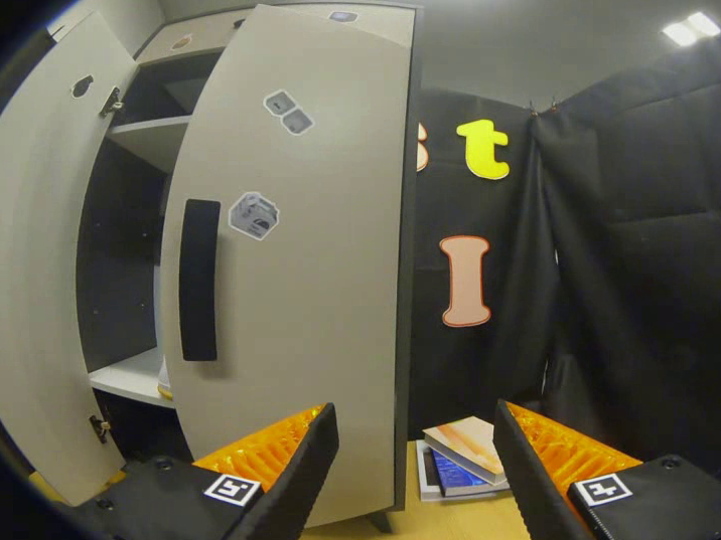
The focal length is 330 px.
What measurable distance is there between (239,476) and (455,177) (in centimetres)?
107.6

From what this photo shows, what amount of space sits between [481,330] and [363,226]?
788 millimetres

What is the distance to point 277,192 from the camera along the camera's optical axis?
0.311m

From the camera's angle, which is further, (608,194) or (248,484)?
(608,194)

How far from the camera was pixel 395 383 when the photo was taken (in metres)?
0.363

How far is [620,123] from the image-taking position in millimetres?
616

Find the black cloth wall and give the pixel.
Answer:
(707,286)

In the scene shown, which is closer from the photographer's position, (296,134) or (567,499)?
(567,499)

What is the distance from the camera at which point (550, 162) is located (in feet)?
3.151

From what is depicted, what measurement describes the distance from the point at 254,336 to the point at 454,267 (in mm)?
790

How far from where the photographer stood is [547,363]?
95.5 centimetres

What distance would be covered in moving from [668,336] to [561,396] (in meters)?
0.494

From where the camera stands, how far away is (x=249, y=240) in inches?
11.82

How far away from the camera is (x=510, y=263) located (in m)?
1.002

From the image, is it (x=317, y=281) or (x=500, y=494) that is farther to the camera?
(x=500, y=494)

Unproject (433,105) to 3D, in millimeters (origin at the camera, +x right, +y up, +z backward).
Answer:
(239, 689, -1016)

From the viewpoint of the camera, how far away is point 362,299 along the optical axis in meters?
0.348

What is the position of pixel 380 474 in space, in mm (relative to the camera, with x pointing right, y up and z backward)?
(12, -309, -351)

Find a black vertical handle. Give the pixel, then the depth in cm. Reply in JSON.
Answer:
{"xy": [199, 281], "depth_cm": 26.8}
